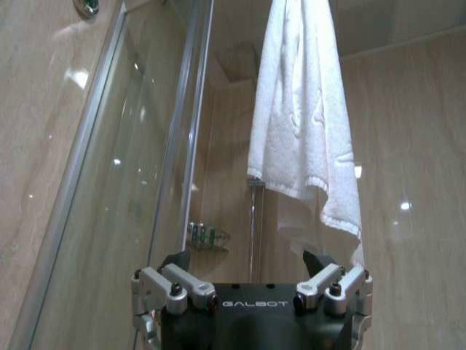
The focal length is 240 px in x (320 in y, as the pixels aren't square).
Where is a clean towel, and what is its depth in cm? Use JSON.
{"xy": [300, 147], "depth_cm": 60.6}
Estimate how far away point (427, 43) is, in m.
1.394
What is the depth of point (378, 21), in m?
1.354
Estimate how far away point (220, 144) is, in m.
1.742
